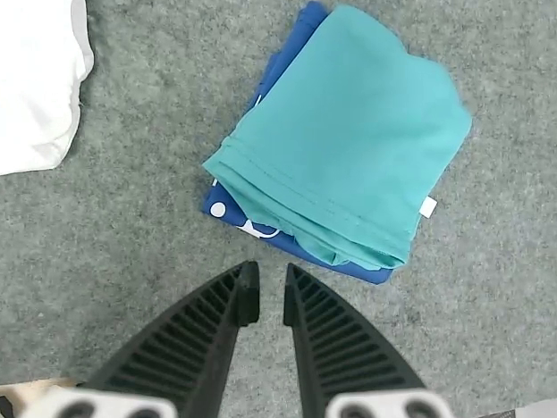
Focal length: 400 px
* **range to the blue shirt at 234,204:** 273 mm
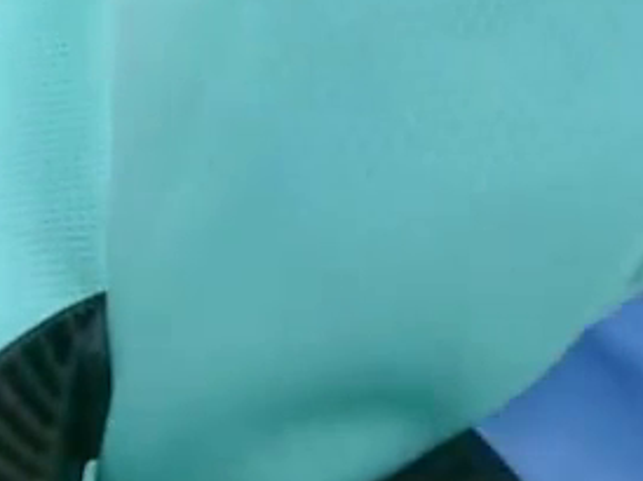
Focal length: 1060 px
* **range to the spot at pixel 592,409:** 232 mm
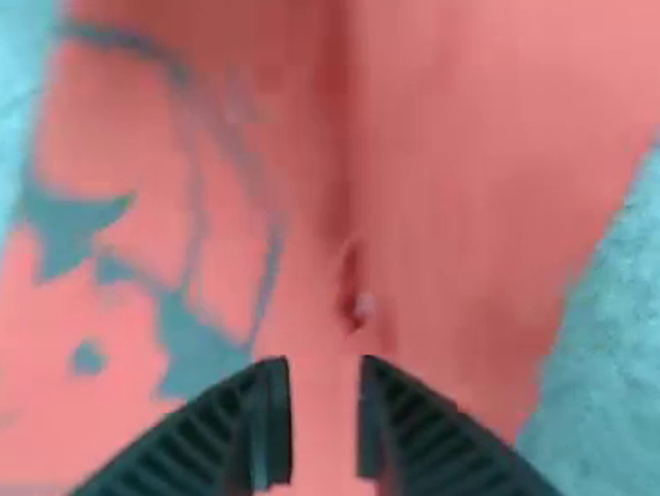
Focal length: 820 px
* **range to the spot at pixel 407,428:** 111 mm
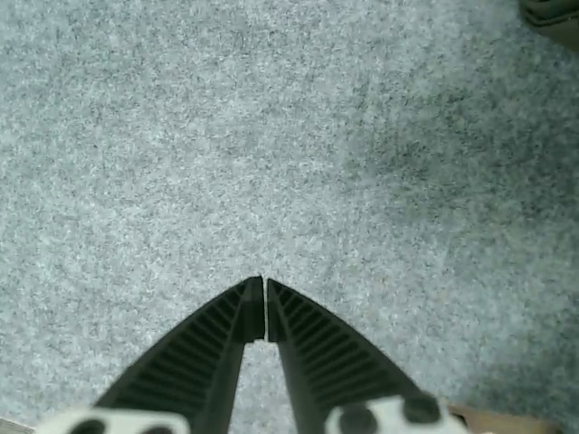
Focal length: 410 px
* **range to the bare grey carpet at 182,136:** 191 mm
